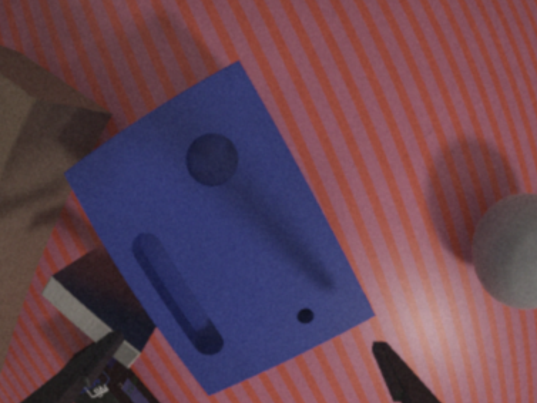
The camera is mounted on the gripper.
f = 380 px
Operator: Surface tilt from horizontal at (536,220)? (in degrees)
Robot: 51
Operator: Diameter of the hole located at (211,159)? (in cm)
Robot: 2
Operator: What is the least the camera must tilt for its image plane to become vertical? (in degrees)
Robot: 82
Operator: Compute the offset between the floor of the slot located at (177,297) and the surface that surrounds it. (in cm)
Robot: 1
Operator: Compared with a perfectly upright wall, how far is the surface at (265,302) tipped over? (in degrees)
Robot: 90
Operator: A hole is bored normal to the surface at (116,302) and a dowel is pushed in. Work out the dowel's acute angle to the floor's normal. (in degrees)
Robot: 90
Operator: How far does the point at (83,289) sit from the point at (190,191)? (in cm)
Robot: 7
